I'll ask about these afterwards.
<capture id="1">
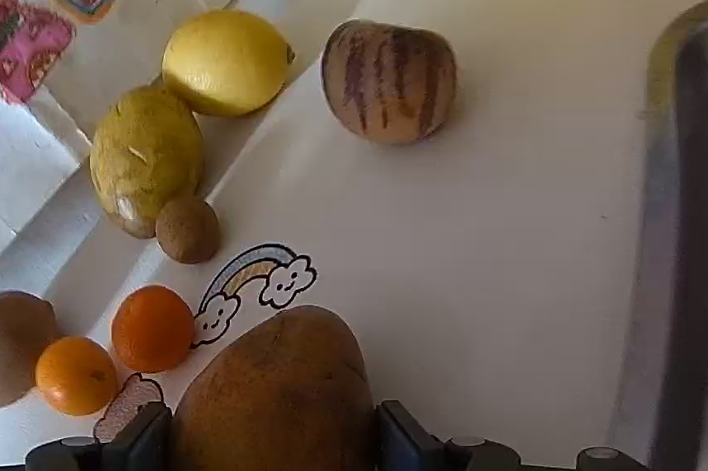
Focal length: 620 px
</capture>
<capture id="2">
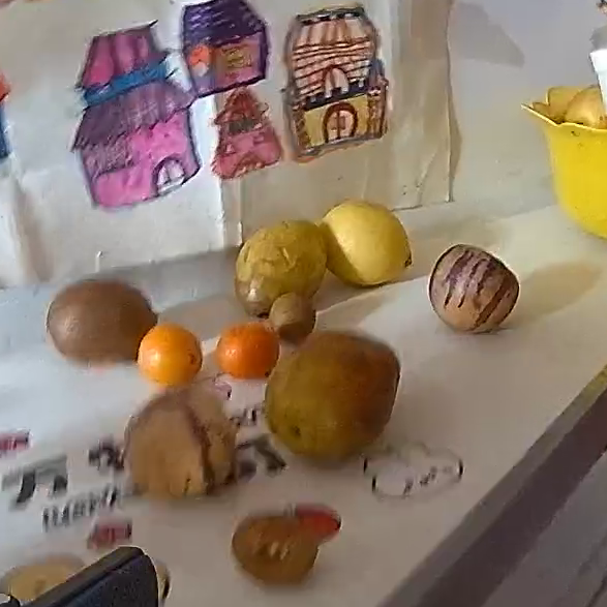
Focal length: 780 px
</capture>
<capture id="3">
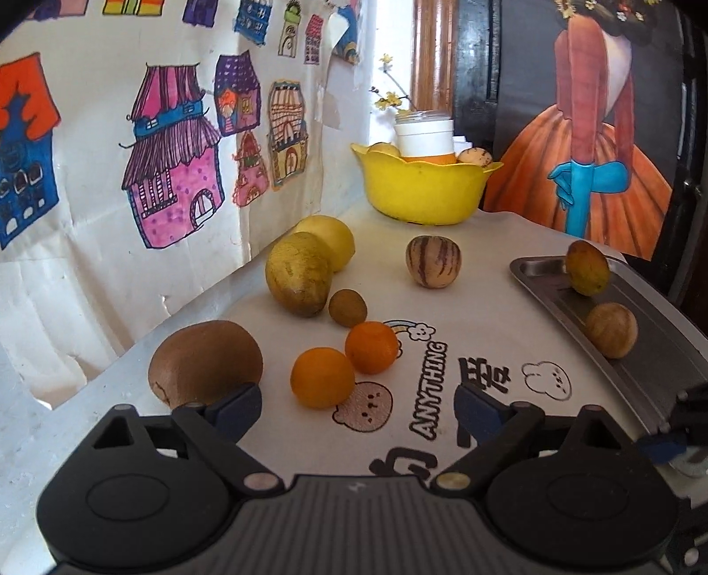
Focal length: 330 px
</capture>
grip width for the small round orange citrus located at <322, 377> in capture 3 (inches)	1.4
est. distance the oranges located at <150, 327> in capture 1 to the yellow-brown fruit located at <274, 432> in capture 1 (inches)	4.5
